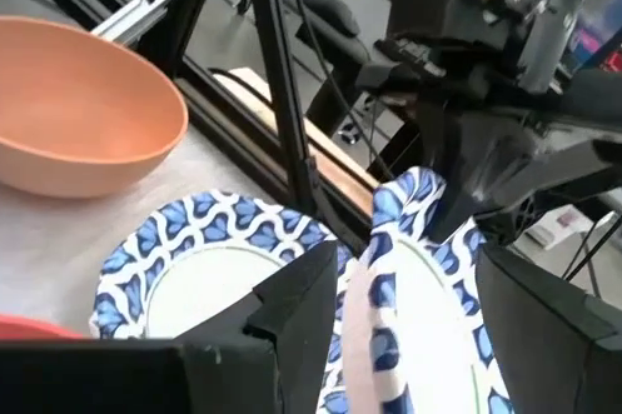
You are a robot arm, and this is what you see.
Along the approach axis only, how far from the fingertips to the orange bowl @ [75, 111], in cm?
23.3 cm ahead.

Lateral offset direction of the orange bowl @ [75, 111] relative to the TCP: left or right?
I'd say left.

